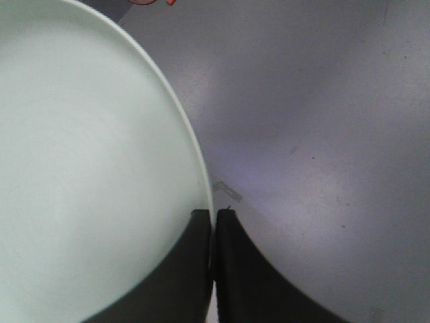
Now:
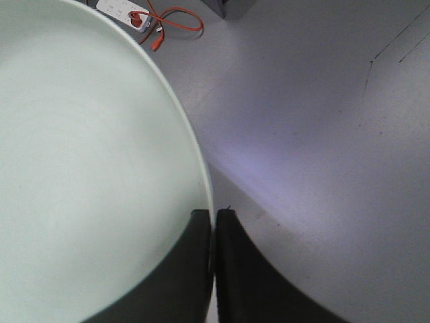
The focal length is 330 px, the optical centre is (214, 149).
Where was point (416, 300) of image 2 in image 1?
out of view
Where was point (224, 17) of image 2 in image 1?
out of view
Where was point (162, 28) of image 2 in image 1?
out of view
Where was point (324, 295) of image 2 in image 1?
[365, 218]
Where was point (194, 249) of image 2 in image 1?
on the gripper
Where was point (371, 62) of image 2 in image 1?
out of view
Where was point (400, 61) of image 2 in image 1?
out of view
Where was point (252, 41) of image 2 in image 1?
out of view
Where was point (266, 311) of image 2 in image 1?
on the gripper
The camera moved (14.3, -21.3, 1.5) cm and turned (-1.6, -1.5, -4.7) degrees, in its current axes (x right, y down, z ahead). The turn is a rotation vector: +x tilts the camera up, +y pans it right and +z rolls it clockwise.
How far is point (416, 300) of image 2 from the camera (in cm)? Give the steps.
Same point in image 1: out of view, so can't triangulate
Depth by eye ≈ 93.8 cm
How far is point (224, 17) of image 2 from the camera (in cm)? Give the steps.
Same point in image 1: out of view, so can't triangulate
Depth by eye ≈ 119.7 cm
